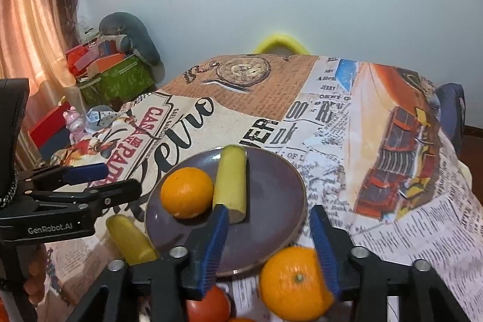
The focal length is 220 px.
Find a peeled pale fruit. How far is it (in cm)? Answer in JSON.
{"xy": [229, 194], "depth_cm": 22.6}
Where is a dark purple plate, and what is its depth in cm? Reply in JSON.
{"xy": [276, 206], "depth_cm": 24.0}
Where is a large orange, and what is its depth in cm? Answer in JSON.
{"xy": [294, 291], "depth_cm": 14.0}
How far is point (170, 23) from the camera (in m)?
1.16
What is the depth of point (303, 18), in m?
1.01
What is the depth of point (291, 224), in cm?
21.2
